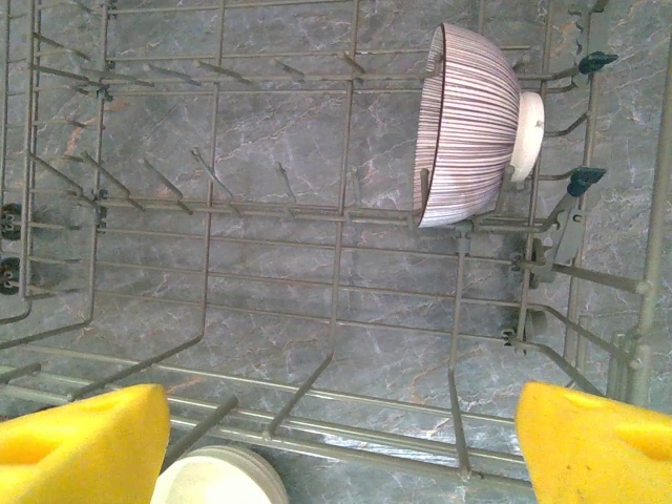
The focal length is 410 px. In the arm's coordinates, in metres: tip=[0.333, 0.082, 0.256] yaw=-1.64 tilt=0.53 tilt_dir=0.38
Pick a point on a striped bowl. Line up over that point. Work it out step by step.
Striped bowl: pixel (467, 126)
Where the gripper would land: (414, 297)
Gap right in the image ~ 0.034 m
Gap up in the image ~ 0.092 m
Image right, in the arm's axes = (cos(yaw), sin(yaw)) = (cos(-1.64), sin(-1.64)) = (-0.069, -0.998)
Image up, in the arm's axes = (-sin(yaw), cos(yaw)) = (0.998, -0.069)
Move = gap right * image right + gap up * image up = 0.034 * (-0.069, -0.998) + 0.092 * (0.998, -0.069) = (0.089, -0.040) m
New position = tip + move = (0.333, 0.082) + (0.089, -0.040) = (0.422, 0.042) m
Distance to move = sqrt(0.089**2 + (-0.040)**2) = 0.098 m
Lined up before moving (within 0.02 m)? 0.098 >= 0.02, so no
